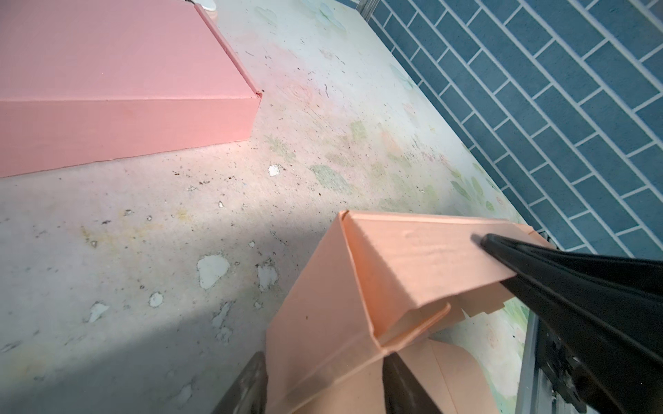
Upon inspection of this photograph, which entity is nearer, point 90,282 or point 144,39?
point 90,282

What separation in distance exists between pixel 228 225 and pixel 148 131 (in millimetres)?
73

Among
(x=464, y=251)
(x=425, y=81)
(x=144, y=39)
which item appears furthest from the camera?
(x=425, y=81)

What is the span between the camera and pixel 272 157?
0.221m

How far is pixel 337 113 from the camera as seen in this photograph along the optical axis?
32.3 centimetres

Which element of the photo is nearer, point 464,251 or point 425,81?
point 464,251

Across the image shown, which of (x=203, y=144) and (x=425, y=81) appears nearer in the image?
(x=203, y=144)

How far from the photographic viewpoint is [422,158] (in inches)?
15.72

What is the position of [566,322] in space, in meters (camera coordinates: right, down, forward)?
(0.091, 0.033, 0.086)

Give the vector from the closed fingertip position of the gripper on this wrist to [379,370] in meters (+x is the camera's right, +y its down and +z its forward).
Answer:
(0.043, 0.050, 0.081)

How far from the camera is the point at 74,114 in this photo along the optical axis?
4.59 inches

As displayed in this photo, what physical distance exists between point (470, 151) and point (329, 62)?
46.0cm

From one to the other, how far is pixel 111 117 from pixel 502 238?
0.210m

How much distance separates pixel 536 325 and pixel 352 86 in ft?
1.442

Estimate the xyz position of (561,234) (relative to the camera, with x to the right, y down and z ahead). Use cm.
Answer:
(56.9, 1.7, 55.1)

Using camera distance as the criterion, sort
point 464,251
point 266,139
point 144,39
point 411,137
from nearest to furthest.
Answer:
point 464,251 → point 144,39 → point 266,139 → point 411,137

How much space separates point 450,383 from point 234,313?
19.3cm

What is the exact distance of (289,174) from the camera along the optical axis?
0.222 m

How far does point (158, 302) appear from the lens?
12.8 centimetres

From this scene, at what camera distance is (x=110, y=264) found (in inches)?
4.92

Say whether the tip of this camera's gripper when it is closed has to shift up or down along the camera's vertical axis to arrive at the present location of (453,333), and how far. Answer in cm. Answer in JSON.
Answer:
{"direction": "down", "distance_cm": 5.1}

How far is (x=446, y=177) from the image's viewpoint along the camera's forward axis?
0.416m

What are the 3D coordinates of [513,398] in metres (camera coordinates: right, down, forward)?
(0.198, 0.166, 0.239)

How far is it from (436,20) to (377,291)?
777 millimetres

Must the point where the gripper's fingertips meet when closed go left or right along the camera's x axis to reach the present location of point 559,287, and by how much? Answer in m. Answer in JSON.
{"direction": "right", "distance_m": 0.090}

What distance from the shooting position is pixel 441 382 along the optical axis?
7.89 inches

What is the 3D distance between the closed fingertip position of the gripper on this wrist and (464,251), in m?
0.073
